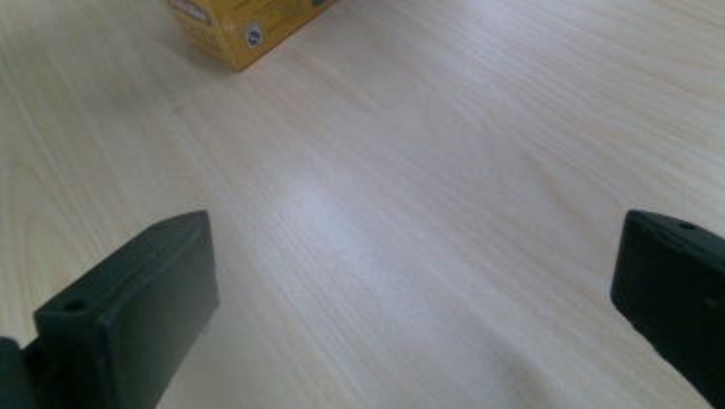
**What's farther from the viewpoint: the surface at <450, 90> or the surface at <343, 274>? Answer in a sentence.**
Of the pair the surface at <450, 90> and the surface at <343, 274>, the one farther out is the surface at <450, 90>.

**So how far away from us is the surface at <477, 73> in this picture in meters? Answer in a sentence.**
The z-distance from the camera to the surface at <477, 73> is 0.216 meters.

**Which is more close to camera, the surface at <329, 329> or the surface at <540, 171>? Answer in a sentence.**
Of the surface at <329, 329> and the surface at <540, 171>, the camera is closer to the surface at <329, 329>.

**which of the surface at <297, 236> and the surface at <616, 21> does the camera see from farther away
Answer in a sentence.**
Of the two, the surface at <297, 236> and the surface at <616, 21>, the farther is the surface at <616, 21>.

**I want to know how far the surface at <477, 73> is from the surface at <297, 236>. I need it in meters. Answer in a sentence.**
A straight line from the surface at <477, 73> to the surface at <297, 236> would be 0.127 meters long.

